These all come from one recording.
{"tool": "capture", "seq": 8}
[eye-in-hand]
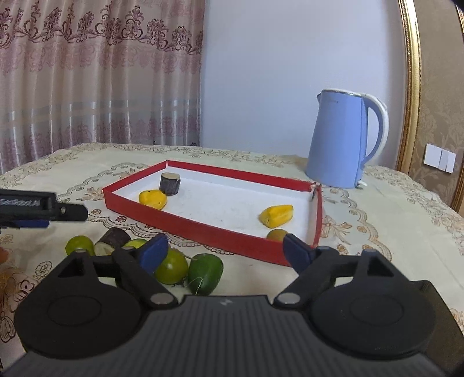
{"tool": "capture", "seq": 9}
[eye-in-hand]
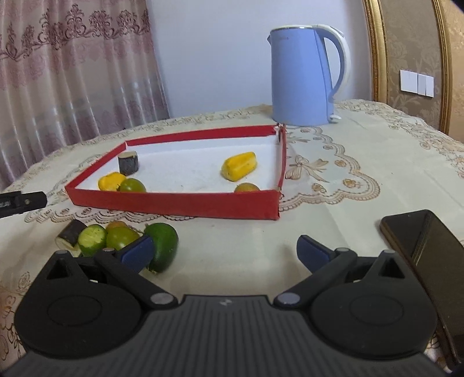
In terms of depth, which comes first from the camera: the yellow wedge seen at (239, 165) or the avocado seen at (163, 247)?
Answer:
The avocado
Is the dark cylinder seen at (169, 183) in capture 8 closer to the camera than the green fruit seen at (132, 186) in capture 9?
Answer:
No
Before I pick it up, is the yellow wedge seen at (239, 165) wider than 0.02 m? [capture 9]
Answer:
Yes
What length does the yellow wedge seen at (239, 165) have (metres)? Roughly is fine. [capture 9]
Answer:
About 0.05 m
